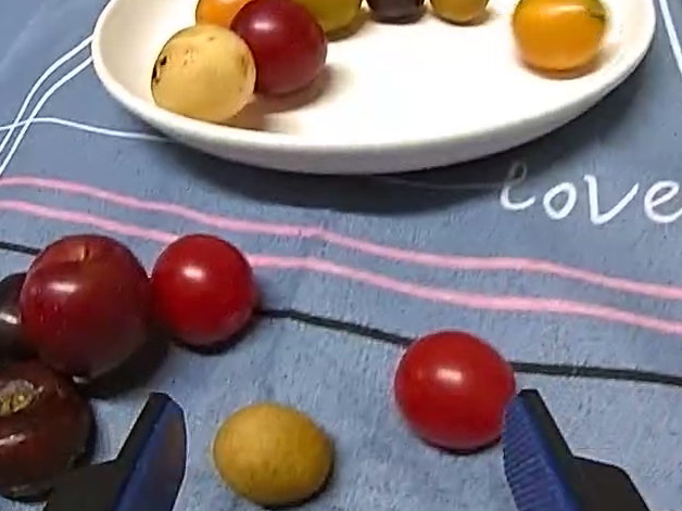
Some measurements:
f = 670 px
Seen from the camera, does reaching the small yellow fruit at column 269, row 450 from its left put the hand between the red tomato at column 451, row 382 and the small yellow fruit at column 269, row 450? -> no
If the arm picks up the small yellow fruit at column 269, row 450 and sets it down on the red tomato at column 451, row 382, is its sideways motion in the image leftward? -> no
